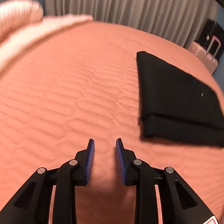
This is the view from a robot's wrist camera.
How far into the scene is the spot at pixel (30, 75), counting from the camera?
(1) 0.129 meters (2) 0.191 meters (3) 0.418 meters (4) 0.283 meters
(2) 0.191 meters
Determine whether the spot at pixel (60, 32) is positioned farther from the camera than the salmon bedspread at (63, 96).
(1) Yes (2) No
(1) Yes
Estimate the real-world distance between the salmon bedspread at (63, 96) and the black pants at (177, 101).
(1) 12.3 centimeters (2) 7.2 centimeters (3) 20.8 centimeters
(3) 20.8 centimeters
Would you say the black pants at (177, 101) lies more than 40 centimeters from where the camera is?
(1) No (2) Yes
(1) No
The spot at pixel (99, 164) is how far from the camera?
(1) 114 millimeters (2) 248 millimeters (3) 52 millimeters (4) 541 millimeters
(1) 114 millimeters
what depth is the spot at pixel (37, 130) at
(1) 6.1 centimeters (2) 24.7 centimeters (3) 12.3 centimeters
(3) 12.3 centimeters
